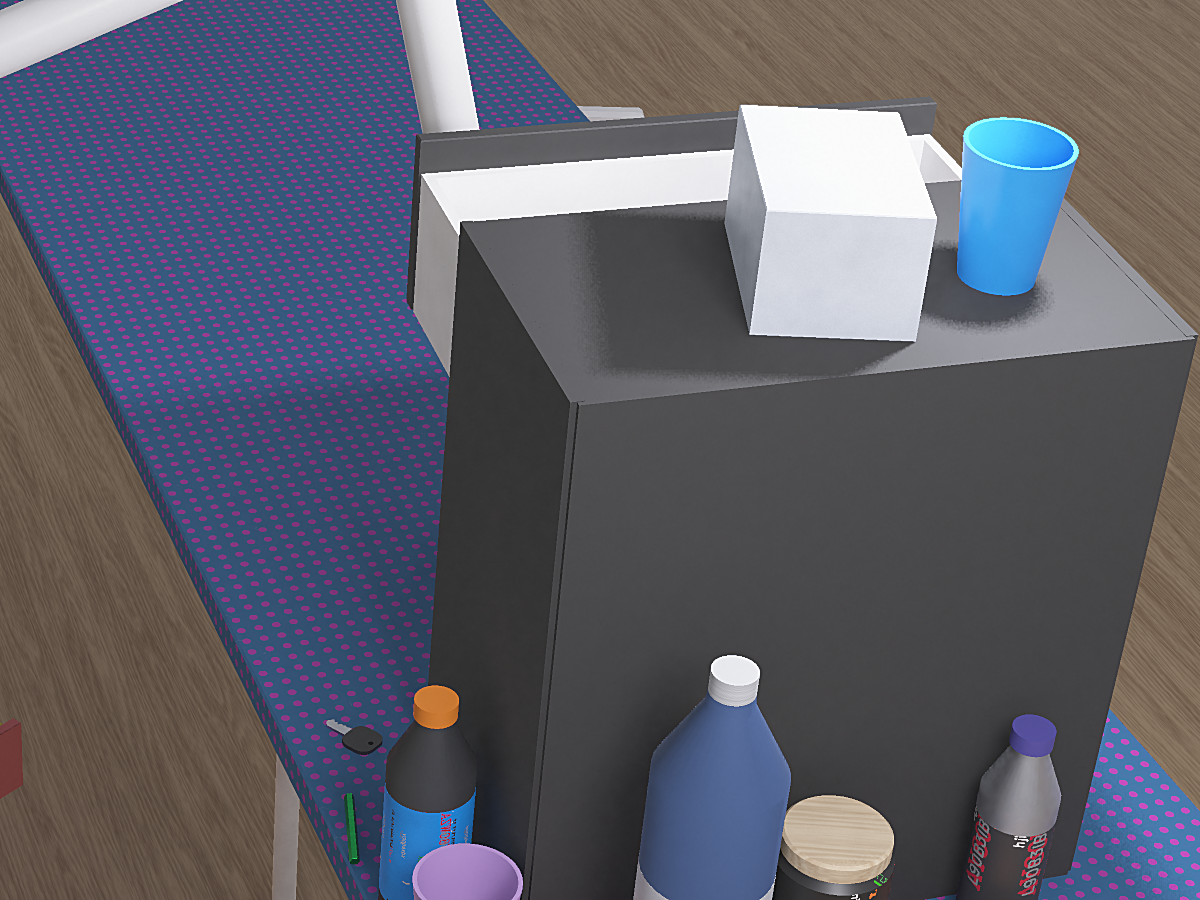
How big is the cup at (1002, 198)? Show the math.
True size ≈ 11.5 cm
Edge pixels: (973, 287), (1029, 120)
Size in pixels = √((1029 - 973)² + (287 - 120)²) = 176 px
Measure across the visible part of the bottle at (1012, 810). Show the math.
True size ≈ 5.4 cm
Edge pixels: (976, 803), (1055, 820)
Size in pixels = √((1055 - 976)² + (820 - 803)²) = 81 px
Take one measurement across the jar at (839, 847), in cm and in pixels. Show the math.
True size ≈ 7.3 cm
Edge pixels: (780, 847), (892, 847)
Size in pixels = 892 - 780 = 112 px
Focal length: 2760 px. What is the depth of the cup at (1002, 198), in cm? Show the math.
Distance = focal length × true size / size in pixels = 2760 × 11.5 / 176 = 180.3 cm
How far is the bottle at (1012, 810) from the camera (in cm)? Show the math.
Distance = focal length × true size / size in pixels = 2760 × 5.4 / 81 = 184.0 cm
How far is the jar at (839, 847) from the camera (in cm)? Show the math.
Distance = focal length × true size / size in pixels = 2760 × 7.3 / 112 = 179.9 cm
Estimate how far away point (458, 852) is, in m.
1.85
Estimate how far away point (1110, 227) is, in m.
4.90
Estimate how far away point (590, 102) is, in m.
5.14
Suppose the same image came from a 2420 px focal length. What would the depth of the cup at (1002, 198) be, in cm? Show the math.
Distance = focal length × true size / size in pixels = 2420 × 11.5 / 176 = 158.1 cm
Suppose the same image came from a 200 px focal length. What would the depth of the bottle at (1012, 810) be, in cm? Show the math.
Distance = focal length × true size / size in pixels = 200 × 5.4 / 81 = 13.3 cm
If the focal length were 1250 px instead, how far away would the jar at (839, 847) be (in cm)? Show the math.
Distance = focal length × true size / size in pixels = 1250 × 7.3 / 112 = 81.5 cm
